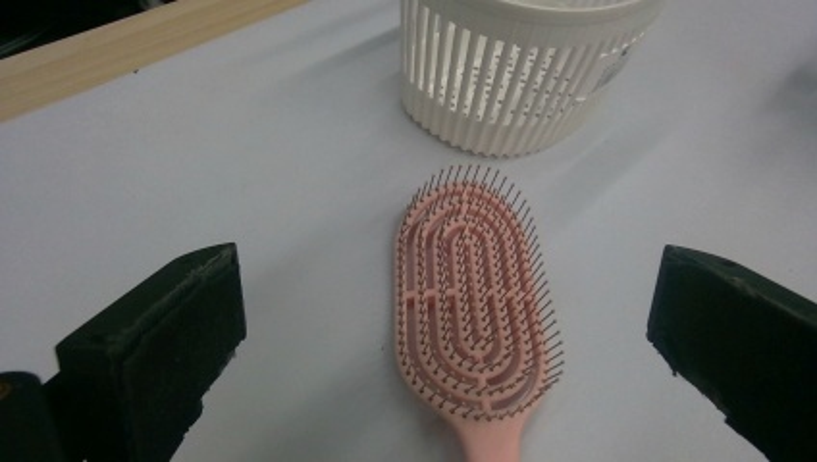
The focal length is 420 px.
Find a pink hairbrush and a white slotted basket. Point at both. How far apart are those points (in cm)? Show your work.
Pink hairbrush: at (478, 347), depth ≈ 18.9 cm
White slotted basket: at (511, 64), depth ≈ 20.2 cm
Gap in the image plane ≈ 13.5 cm
Depth gap = 20.2 - 18.9 = 1.3 cm
Straight-line distance = sqrt(gap in the image plane^2 + depth gap^2) = sqrt(13.5^2 + 1.3^2) = 13.6 cm
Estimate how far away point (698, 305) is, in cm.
7.7
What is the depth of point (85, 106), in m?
0.264
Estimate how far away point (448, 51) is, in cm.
21.1
